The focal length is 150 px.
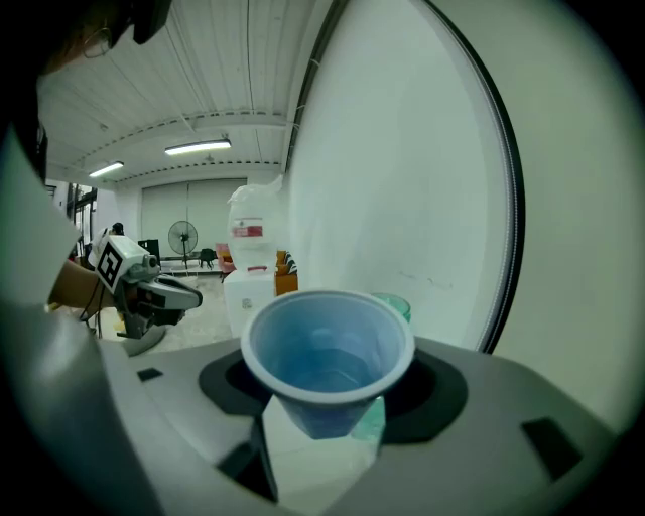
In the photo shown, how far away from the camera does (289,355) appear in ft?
0.33

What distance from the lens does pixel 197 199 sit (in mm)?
3348

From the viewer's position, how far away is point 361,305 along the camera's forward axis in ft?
0.32

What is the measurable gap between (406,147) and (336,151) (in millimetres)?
438

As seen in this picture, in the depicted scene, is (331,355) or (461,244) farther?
(461,244)

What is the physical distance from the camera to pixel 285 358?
0.10 meters

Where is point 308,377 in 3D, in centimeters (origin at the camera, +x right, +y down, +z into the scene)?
(-1.4, 9.8, 10.2)

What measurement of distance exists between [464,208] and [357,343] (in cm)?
21.6

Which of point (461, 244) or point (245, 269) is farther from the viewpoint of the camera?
point (245, 269)

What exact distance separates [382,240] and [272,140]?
11.004 ft

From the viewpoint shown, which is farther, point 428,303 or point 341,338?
point 428,303

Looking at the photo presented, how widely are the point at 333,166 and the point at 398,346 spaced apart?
71.0 centimetres

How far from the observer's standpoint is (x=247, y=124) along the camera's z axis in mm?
1728

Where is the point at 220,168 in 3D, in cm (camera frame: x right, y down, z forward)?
(-285.2, -232.2, 329.5)

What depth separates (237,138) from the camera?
2.28m

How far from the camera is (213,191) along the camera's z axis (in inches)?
136.05

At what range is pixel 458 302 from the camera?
0.17 metres

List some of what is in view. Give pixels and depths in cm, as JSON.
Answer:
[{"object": "cup", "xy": [328, 358], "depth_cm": 10.5}]
